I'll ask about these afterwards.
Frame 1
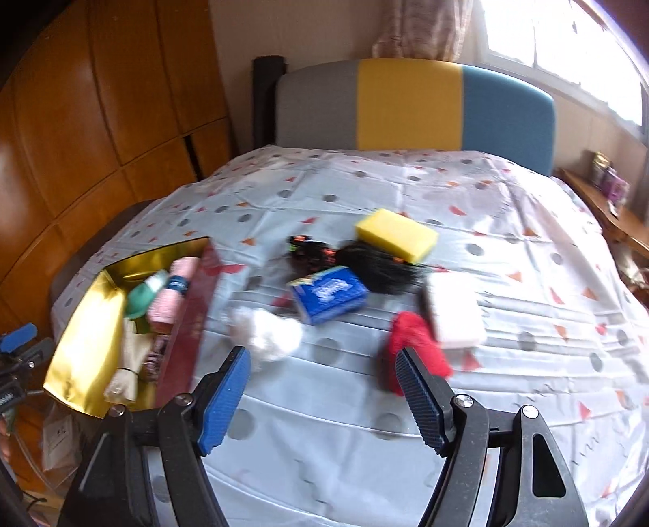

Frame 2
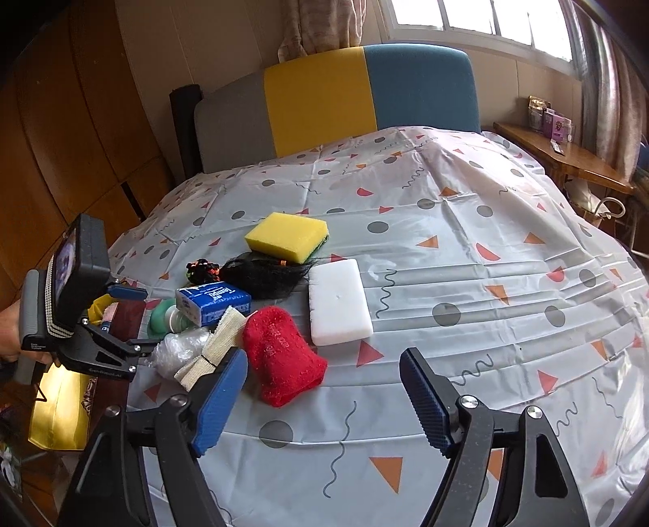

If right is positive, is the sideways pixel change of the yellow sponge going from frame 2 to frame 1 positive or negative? positive
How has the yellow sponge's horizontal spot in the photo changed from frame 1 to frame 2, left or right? left
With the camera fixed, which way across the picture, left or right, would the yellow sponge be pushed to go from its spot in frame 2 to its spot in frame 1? right
